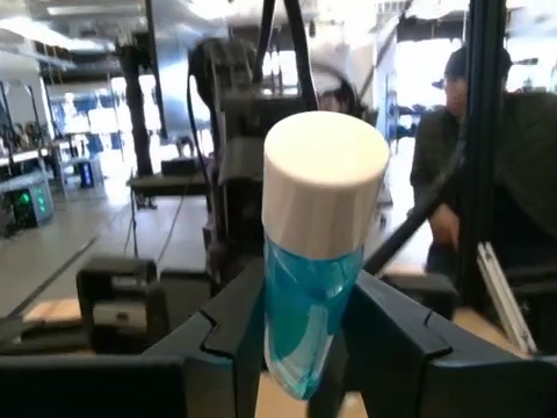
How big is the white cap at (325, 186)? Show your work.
Real size: about 2.7 cm
Edge pixels: (323, 258), (328, 112)
Size in pixels = sqrt((328 - 323)^2 + (258 - 112)^2) = 146 px
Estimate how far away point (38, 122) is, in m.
4.599
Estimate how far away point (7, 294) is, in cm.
265.8
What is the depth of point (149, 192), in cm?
109.4
